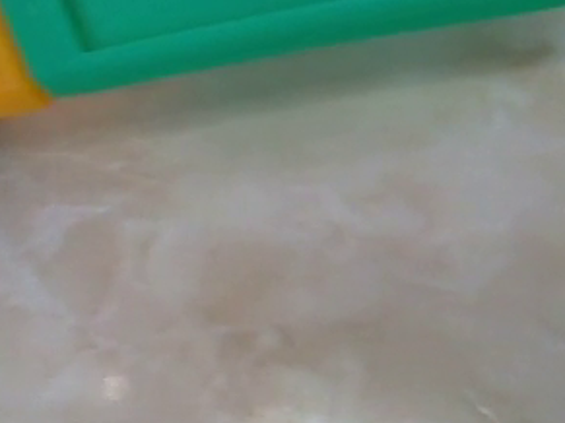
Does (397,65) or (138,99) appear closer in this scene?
(397,65)

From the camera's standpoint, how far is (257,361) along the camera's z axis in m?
0.171

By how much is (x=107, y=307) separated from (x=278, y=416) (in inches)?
2.10

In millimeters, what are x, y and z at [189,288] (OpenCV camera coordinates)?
(-22, 18, 184)

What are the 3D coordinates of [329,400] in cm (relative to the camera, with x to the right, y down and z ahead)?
(1.0, 4.0, 16.2)

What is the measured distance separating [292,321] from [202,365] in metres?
0.023

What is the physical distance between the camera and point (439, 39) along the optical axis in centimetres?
17.8

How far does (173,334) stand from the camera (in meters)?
0.181

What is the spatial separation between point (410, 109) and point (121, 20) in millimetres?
67

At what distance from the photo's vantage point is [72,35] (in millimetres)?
167

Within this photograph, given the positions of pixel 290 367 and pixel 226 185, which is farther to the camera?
pixel 226 185

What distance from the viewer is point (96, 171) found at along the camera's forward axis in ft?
0.677

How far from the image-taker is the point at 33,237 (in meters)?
0.207

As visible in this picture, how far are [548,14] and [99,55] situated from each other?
0.100 metres

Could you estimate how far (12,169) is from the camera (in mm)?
218

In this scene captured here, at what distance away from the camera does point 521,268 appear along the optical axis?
0.154 meters

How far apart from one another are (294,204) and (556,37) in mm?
71

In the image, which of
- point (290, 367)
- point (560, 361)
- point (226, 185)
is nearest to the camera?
point (560, 361)

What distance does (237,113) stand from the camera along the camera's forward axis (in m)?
0.194

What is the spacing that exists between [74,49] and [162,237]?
0.050 metres

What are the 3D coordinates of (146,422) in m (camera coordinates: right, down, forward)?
(-0.031, 0.048, 0.177)

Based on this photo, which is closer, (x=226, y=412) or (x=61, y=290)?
(x=226, y=412)

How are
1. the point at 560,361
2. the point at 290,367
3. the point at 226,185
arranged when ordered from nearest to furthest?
1. the point at 560,361
2. the point at 290,367
3. the point at 226,185
